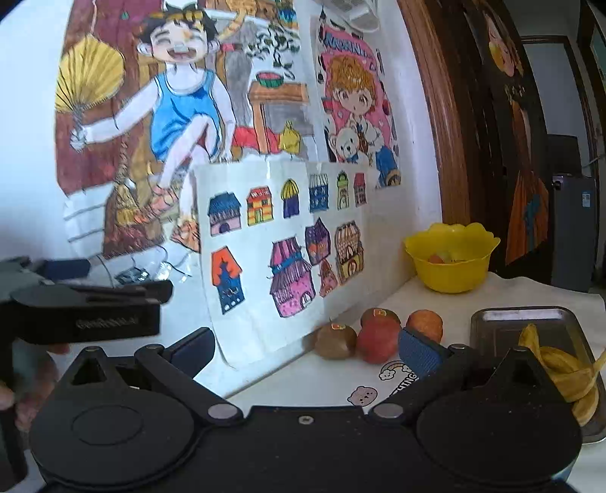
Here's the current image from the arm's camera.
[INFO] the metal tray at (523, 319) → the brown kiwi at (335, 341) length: 34.3 cm
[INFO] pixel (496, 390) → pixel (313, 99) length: 47.6 cm
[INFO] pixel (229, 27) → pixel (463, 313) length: 62.3 cm
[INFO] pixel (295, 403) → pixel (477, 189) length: 70.4 cm
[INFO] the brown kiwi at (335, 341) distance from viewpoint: 40.5 cm
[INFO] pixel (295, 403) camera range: 33.4 cm
